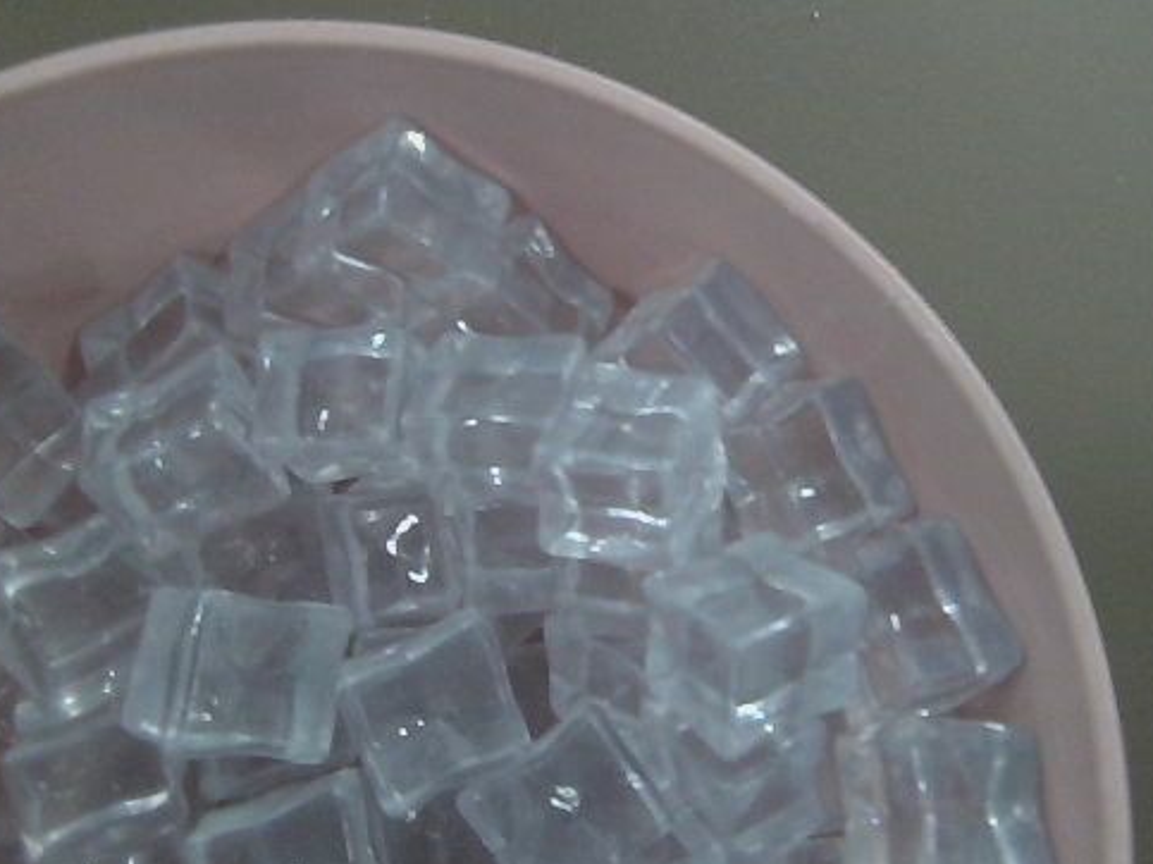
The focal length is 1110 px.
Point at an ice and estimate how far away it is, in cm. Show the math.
Pixel: (232, 676)
Edges: (133, 664), (332, 690)
Span in pixels = √((332 - 133)² + (690 - 664)²) = 201 px
Real span ≈ 2.8 cm
Distance = focal length · real span / span in pixels = 1110 · 2.8 / 201 = 15.5 cm
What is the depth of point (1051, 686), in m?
0.152
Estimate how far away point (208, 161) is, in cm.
16.2
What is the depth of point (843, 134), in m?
0.261
